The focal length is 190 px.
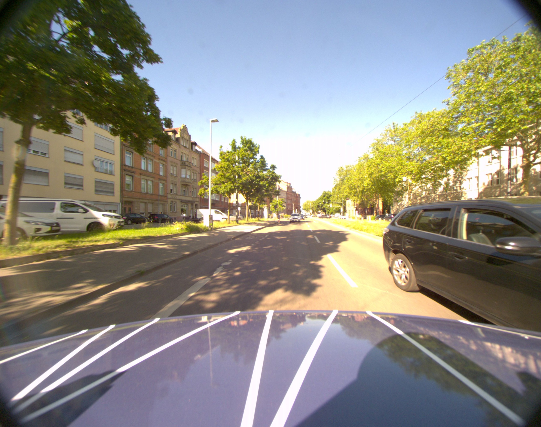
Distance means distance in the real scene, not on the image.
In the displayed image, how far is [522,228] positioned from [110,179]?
32.9 meters

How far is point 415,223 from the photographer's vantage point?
350 centimetres

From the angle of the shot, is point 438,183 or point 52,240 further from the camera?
point 438,183

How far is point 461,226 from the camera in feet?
8.73

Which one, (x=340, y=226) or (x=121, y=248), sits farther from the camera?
(x=340, y=226)

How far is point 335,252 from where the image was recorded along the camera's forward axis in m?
8.39

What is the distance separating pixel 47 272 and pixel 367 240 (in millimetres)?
13391

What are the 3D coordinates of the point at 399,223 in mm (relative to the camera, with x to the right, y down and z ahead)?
(2639, 167, 3921)

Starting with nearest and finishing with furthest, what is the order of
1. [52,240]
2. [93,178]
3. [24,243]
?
[24,243] → [52,240] → [93,178]

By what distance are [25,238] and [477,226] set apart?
1314 cm

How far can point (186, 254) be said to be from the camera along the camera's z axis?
7.62 metres

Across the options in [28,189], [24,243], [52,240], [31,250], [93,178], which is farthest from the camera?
[93,178]

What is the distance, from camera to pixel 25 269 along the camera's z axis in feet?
16.3

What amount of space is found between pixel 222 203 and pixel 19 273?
177 ft

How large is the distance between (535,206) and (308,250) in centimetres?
3379

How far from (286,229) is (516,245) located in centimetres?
1888

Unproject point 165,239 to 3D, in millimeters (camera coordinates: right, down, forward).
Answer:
(-5618, 1286, 10048)

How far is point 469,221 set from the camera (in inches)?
111

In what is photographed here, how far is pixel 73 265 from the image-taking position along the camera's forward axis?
544 centimetres

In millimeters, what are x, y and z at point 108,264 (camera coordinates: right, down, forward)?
(-4921, 1484, 5745)

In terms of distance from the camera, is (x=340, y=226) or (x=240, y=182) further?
(x=340, y=226)

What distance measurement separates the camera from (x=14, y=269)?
4.80 meters

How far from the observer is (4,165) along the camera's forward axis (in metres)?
15.6
